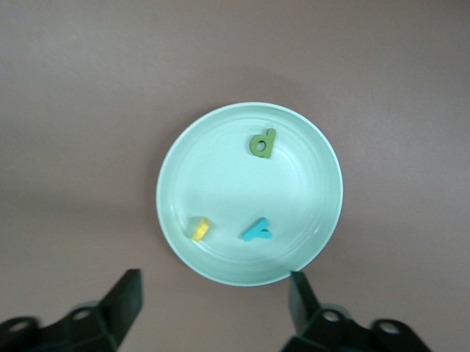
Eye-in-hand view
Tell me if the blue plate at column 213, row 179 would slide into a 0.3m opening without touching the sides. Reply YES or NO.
YES
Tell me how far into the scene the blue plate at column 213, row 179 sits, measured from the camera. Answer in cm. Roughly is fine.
31
